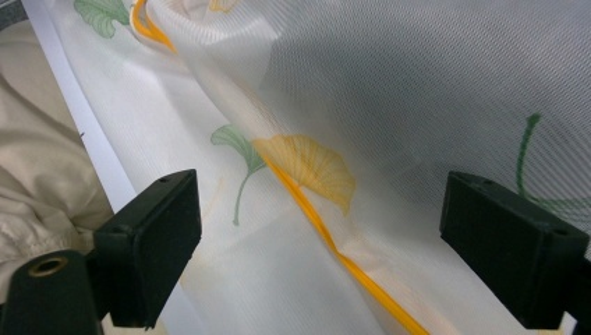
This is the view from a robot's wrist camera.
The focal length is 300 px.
the point at (x=84, y=56) distance to camera ... 0.186 meters.
more distant of the point at (x=142, y=105) / the point at (x=22, y=66) ... The point at (x=22, y=66).
the point at (x=204, y=317) depth estimate ... 0.144 meters.
range the point at (x=124, y=196) to the point at (x=22, y=66) ... 0.187 meters.
the point at (x=123, y=126) depth ... 0.171 meters.
